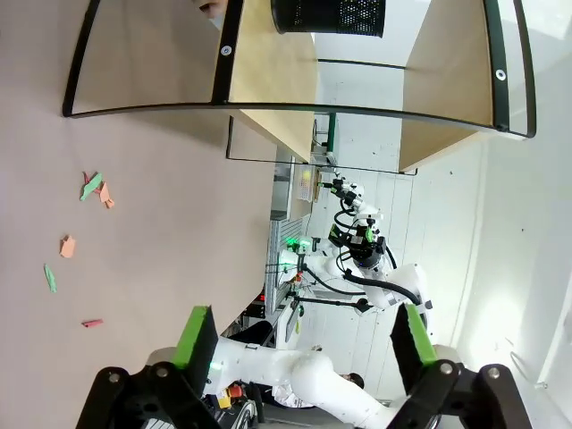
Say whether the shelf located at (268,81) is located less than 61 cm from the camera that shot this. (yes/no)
Yes
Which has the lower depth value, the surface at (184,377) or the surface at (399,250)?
The surface at (184,377), I think.
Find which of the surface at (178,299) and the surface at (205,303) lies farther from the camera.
The surface at (205,303) is the more distant one.
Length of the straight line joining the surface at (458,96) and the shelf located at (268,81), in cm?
The distance is about 16.7 cm.
